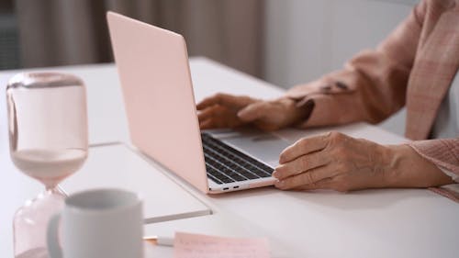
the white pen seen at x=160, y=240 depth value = 1.39 meters
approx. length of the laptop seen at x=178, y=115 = 0.30 meters
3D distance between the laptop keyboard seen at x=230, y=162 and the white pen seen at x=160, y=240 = 0.27 meters
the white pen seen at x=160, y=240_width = 0.01 meters
